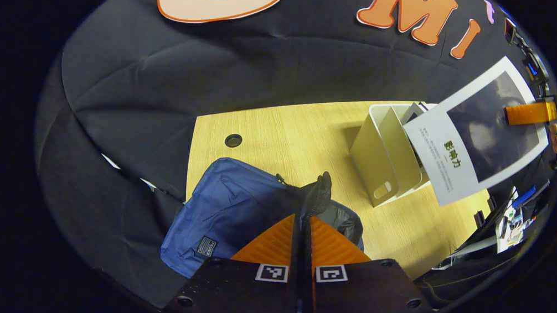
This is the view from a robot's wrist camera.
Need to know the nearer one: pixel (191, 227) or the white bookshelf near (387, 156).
pixel (191, 227)
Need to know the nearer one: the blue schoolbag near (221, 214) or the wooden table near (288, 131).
blue schoolbag
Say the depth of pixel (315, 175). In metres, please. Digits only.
0.496
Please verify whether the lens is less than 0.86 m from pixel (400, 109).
yes
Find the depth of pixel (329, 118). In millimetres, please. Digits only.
630
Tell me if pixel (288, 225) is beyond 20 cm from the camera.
no
